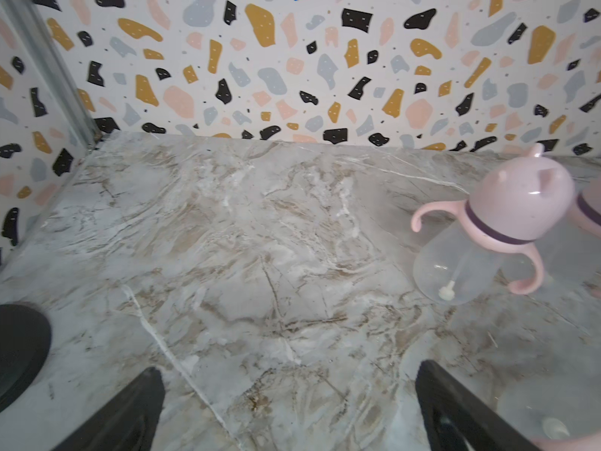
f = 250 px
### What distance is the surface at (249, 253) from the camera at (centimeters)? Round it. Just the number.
36

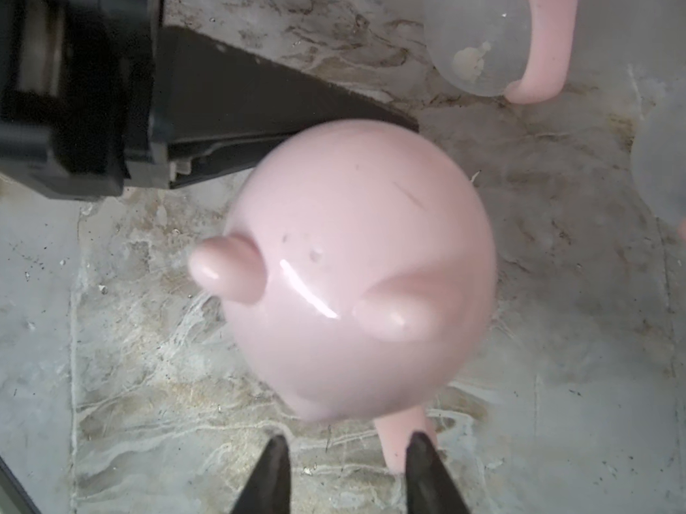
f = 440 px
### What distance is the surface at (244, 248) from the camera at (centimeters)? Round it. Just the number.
9

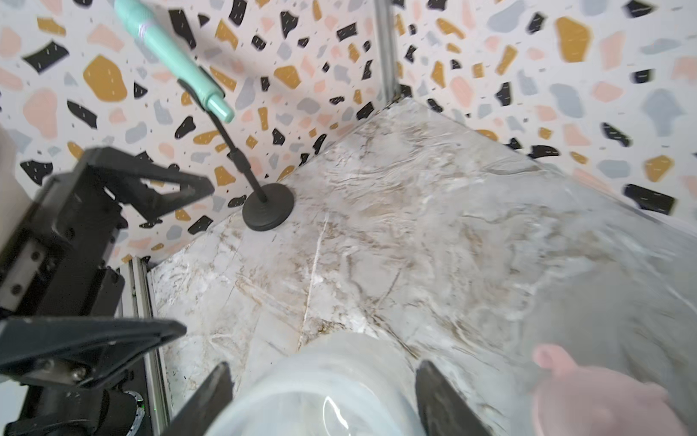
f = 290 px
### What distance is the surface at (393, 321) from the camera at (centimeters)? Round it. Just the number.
42

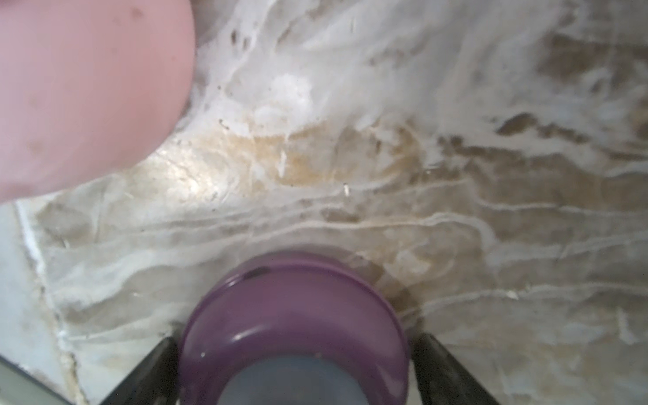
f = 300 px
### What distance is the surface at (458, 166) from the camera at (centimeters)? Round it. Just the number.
8

